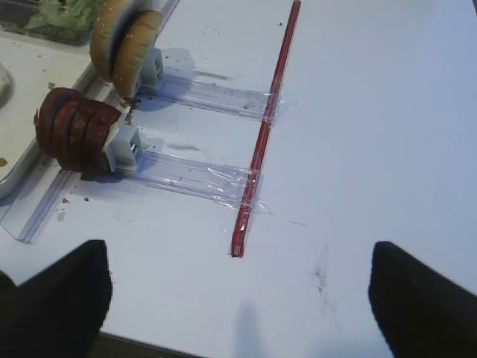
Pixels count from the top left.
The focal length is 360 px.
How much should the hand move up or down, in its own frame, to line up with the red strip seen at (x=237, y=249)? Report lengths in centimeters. down by 10.0 cm
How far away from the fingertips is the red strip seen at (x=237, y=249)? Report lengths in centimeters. 18.7 cm
